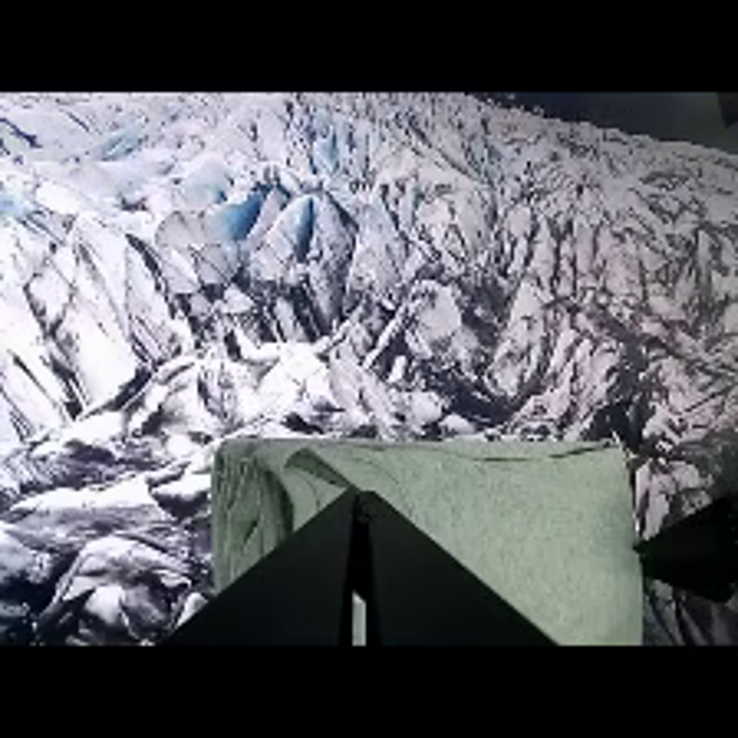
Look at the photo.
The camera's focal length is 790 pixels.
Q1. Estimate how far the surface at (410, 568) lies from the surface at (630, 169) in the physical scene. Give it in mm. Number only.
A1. 753

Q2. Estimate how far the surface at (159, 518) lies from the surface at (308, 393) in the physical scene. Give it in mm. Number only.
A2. 138

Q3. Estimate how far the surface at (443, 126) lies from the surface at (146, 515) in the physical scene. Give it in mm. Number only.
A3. 411

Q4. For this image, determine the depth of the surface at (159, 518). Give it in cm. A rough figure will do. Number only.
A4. 49

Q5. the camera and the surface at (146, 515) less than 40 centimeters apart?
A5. No

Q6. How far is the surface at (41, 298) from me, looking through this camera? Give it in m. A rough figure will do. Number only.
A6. 0.48

